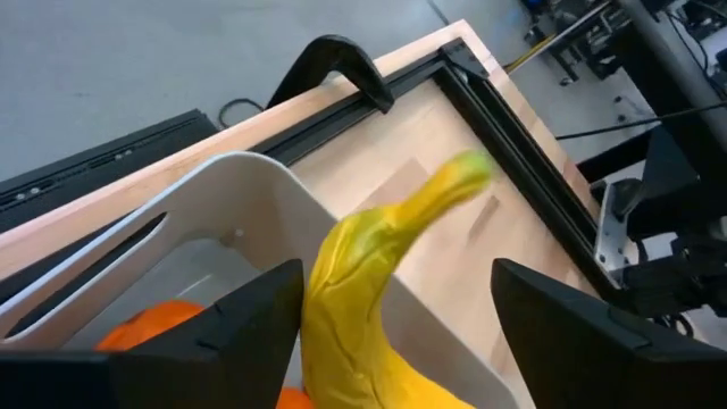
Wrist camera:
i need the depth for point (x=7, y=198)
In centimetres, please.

44.4 centimetres

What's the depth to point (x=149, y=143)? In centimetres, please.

55.8 centimetres

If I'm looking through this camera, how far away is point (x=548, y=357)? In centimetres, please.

8.0 centimetres

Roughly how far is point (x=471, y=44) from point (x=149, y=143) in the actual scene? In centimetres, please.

50.0 centimetres

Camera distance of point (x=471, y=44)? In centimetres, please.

51.5 centimetres

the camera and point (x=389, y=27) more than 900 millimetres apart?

yes

